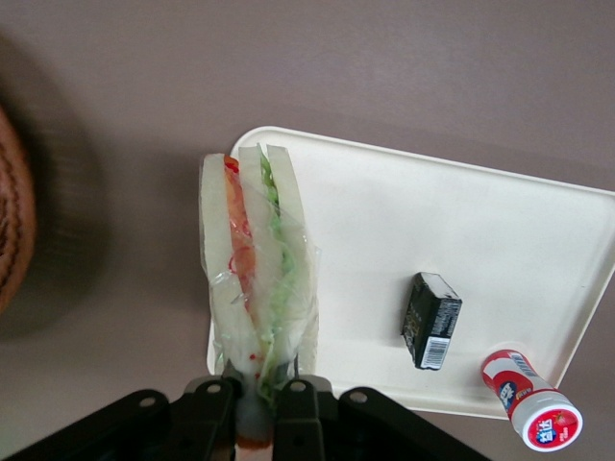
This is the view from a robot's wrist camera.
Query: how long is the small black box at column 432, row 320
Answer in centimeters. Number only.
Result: 8.5
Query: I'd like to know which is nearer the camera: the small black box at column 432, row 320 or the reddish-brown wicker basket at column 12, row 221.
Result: reddish-brown wicker basket
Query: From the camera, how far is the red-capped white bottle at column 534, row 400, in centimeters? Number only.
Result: 33.5
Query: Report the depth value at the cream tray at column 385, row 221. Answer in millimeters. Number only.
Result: 346
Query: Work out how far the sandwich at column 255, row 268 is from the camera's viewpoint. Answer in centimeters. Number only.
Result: 13.9
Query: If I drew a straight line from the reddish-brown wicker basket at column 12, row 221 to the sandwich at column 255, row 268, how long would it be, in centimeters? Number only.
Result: 23.9
